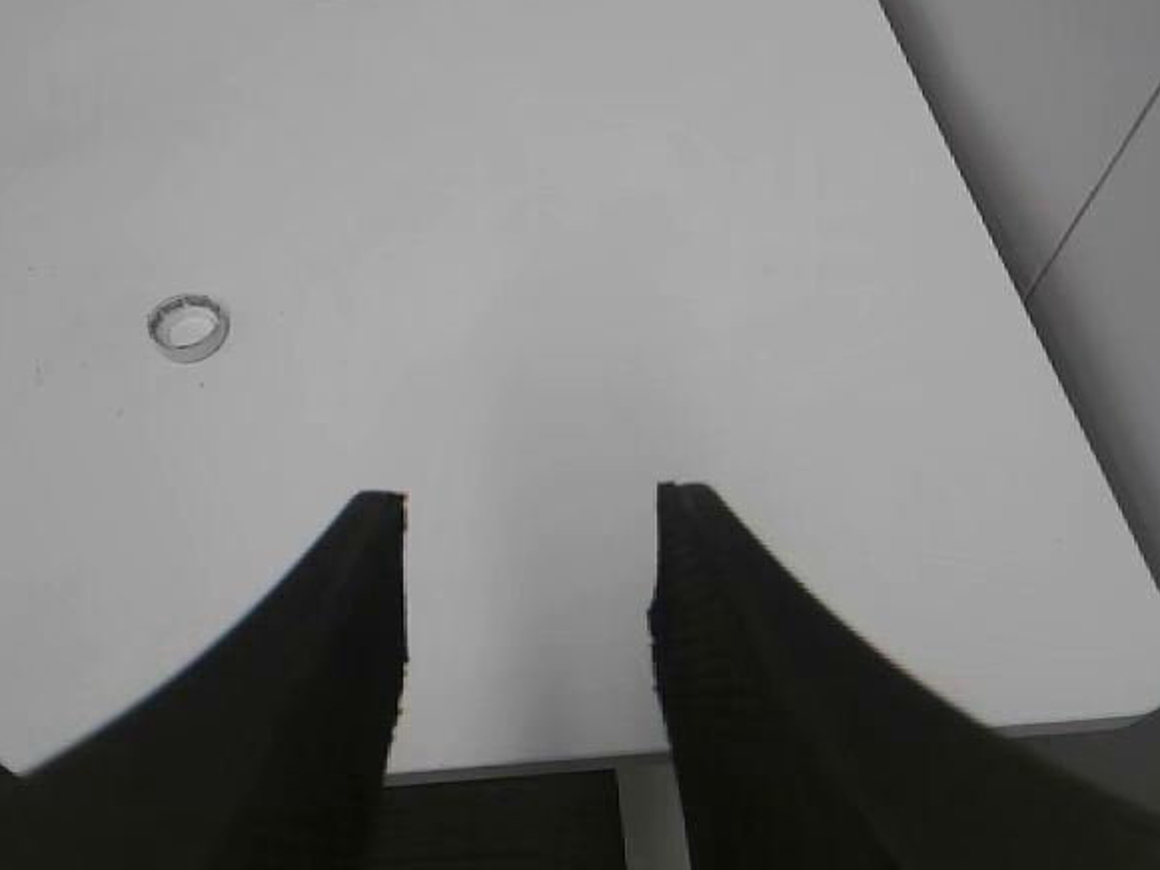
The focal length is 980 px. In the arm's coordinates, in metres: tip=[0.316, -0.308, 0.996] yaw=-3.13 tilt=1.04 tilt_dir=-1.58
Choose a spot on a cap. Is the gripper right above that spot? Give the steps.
Cap: pixel (190, 330)
Spot straight below the gripper: (492, 858)
Error right in the image ~ -0.133 m
Error up in the image ~ 0.208 m
Image right, in the arm's axes = (cos(yaw), sin(yaw)) = (cos(-3.13), sin(-3.13)) = (-1.000, -0.012)
Image up, in the arm's axes = (-sin(yaw), cos(yaw)) = (0.012, -1.000)
Move = error right * image right + error up * image up = -0.133 * (-1.000, -0.012) + 0.208 * (0.012, -1.000) = (0.135, -0.206) m
Target = tip + move = (0.316, -0.308) + (0.135, -0.206) = (0.451, -0.514) m
Distance to move = sqrt(0.135**2 + (-0.206)**2) = 0.246 m
Lined up (within 0.02 m)? 0.246 >= 0.02, so no
